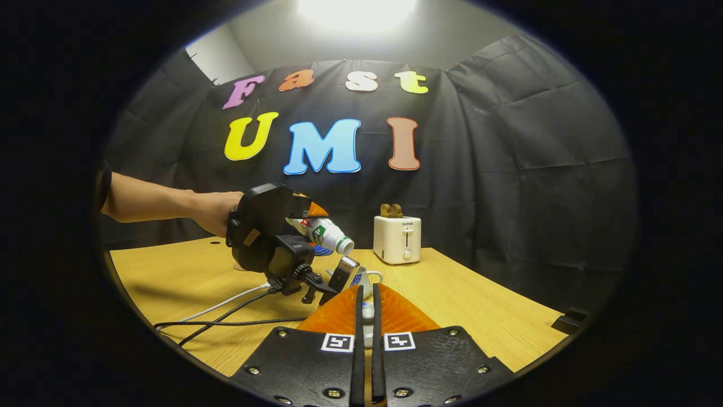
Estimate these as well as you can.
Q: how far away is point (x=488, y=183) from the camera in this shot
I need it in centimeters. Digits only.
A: 56.4
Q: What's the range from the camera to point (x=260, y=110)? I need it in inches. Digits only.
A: 29.7
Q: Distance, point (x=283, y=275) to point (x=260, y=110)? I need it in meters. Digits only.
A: 1.025
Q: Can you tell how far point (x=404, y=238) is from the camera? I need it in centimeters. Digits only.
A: 50.4
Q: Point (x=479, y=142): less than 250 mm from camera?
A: no
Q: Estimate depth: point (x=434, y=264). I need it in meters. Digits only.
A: 0.492
